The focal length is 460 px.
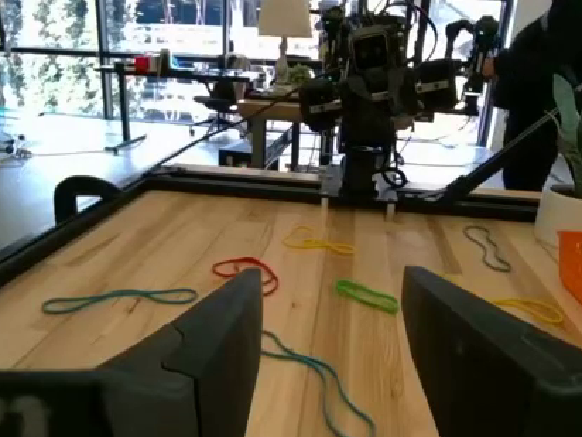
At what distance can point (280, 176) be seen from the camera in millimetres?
870

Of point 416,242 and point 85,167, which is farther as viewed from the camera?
point 85,167

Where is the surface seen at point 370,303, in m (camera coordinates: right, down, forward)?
(0.082, 0.087, 0.472)

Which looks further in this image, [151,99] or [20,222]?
[151,99]

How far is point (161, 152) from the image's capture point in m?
3.843

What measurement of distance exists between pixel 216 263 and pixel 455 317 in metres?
0.479

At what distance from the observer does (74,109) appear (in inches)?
161.64

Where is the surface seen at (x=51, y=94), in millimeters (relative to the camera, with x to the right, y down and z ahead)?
(-2142, -1114, 4066)

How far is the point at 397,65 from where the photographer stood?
0.573 metres

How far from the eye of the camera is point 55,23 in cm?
386.6

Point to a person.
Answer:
[554,54]

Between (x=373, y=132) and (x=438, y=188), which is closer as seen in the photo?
(x=373, y=132)

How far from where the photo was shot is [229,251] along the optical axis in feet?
1.899

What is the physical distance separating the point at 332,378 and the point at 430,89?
37.0cm

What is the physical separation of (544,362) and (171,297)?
1.434ft

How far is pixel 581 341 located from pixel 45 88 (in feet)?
14.981

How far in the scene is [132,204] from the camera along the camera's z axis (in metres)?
0.721

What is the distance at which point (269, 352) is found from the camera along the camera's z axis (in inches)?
15.38
